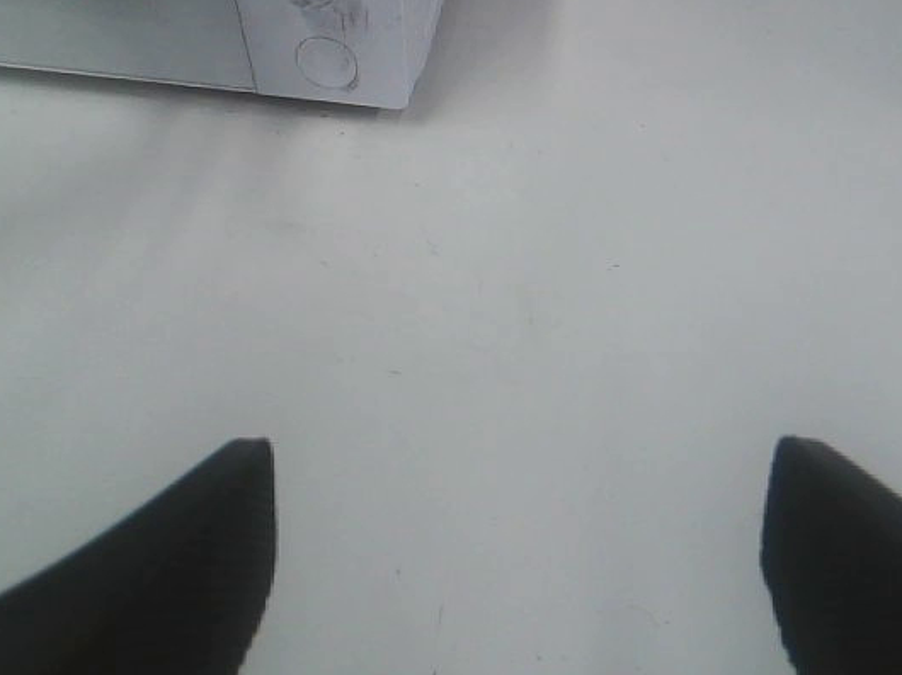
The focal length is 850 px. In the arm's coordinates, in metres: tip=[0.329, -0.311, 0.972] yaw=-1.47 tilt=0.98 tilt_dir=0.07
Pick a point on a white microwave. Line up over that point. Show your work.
White microwave: at (303, 0)
Where the gripper would land: below the picture
Offset right in the picture ≈ -0.100 m
Offset up in the picture ≈ 0.333 m
Picture right, in the arm's axes = (cos(yaw), sin(yaw)) = (cos(-1.47), sin(-1.47)) = (0.101, -0.995)
Picture up, in the arm's axes = (-sin(yaw), cos(yaw)) = (0.995, 0.101)
Move = offset right × picture right + offset up × picture up = -0.100 × (0.101, -0.995) + 0.333 × (0.995, 0.101) = (0.321, 0.133) m
Target = tip + move = (0.329, -0.311) + (0.321, 0.133) = (0.650, -0.178) m
Distance to move = √(0.321² + 0.133²) = 0.347 m
Lined up already (within 0.02 m)? 0.347 ≥ 0.02, so no
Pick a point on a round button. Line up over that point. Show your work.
Round button: at (325, 60)
Where the gripper would land: below the picture
Offset right in the picture ≈ -0.097 m
Offset up in the picture ≈ 0.345 m
Picture right, in the arm's axes = (cos(yaw), sin(yaw)) = (cos(-1.47), sin(-1.47)) = (0.101, -0.995)
Picture up, in the arm's axes = (-sin(yaw), cos(yaw)) = (0.995, 0.101)
Move = offset right × picture right + offset up × picture up = -0.097 × (0.101, -0.995) + 0.345 × (0.995, 0.101) = (0.333, 0.131) m
Target = tip + move = (0.329, -0.311) + (0.333, 0.131) = (0.662, -0.180) m
Distance to move = √(0.333² + 0.131²) = 0.358 m
Lined up already (within 0.02 m)? 0.358 ≥ 0.02, so no
